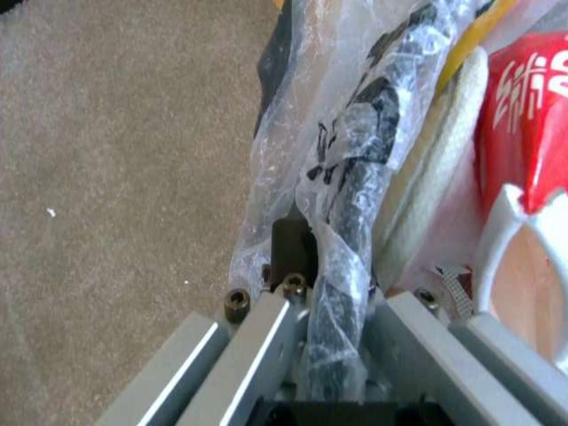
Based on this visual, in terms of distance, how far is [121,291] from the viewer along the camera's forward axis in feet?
1.23

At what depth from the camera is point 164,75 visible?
47.0cm

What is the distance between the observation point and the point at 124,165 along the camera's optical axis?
1.388 feet

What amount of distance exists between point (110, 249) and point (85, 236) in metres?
0.04

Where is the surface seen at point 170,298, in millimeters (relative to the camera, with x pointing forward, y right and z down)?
(374, -145, 80)

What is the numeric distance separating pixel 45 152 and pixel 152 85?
173 millimetres

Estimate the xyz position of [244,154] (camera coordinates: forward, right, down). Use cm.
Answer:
(43.6, -5.7, -7.0)

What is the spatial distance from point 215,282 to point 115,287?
0.428ft

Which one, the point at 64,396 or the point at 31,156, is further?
the point at 31,156

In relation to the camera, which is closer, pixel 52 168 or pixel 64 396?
pixel 64 396

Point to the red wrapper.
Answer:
(526, 119)

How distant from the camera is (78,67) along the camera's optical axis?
47.2 centimetres

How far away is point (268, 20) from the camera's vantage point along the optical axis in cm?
50.7

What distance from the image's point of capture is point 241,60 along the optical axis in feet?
1.59

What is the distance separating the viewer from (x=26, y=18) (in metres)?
0.50

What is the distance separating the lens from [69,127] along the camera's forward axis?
1.442ft

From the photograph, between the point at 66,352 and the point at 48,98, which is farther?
the point at 48,98

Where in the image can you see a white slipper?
(449,165)

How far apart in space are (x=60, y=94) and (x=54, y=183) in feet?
0.40
